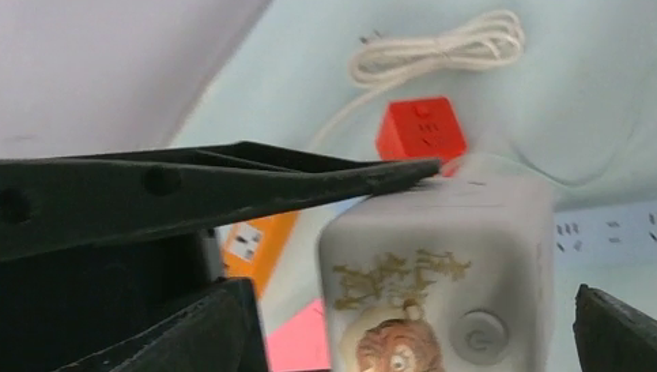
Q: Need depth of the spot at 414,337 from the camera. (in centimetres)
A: 14.2
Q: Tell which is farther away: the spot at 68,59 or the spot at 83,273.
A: spot at 68,59
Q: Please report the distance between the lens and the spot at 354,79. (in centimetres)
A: 60.6
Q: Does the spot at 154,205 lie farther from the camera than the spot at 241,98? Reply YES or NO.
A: NO
